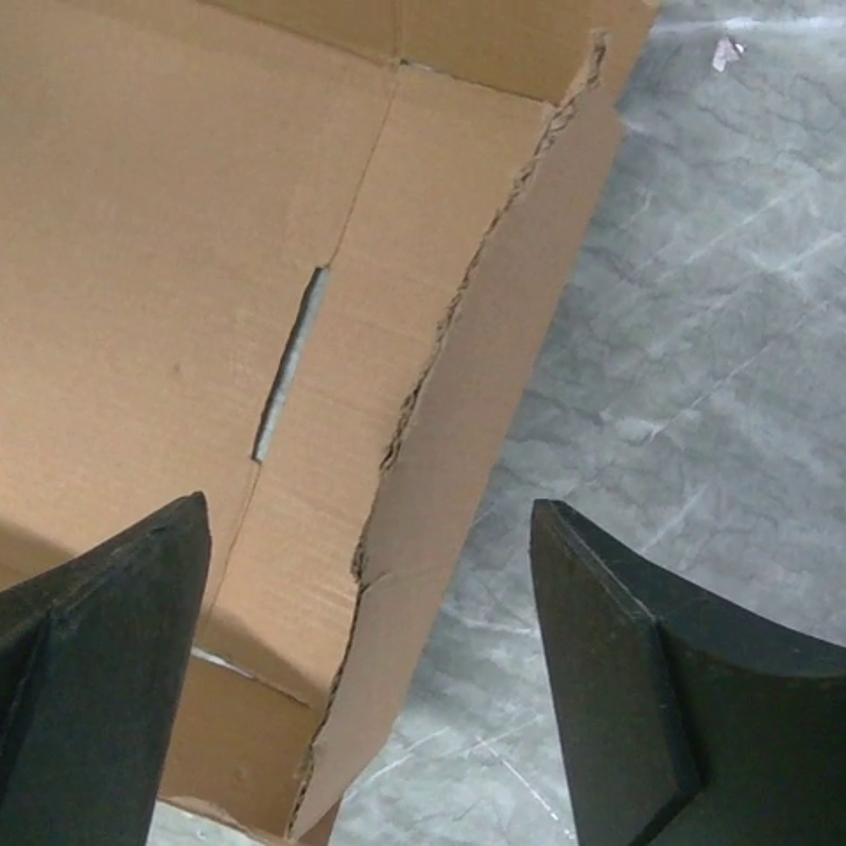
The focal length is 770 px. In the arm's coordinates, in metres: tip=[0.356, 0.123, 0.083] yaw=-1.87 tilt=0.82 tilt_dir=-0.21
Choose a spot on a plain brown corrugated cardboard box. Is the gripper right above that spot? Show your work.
Plain brown corrugated cardboard box: at (4, 203)
Going straight down, the gripper lands at: (408, 470)
Offset right in the picture ≈ -0.120 m
Offset up in the picture ≈ 0.079 m
Picture right, in the arm's axes = (cos(yaw), sin(yaw)) = (cos(-1.87), sin(-1.87)) = (-0.295, -0.956)
Picture up, in the arm's axes = (-sin(yaw), cos(yaw)) = (0.956, -0.295)
Move = offset right · picture right + offset up · picture up = -0.120 · (-0.295, -0.956) + 0.079 · (0.956, -0.295) = (0.111, 0.091) m
Target = tip + move = (0.356, 0.123) + (0.111, 0.091) = (0.467, 0.214) m
Distance to move = √(0.111² + 0.091²) = 0.144 m
Lined up (within 0.02 m)? 0.144 ≥ 0.02, so no
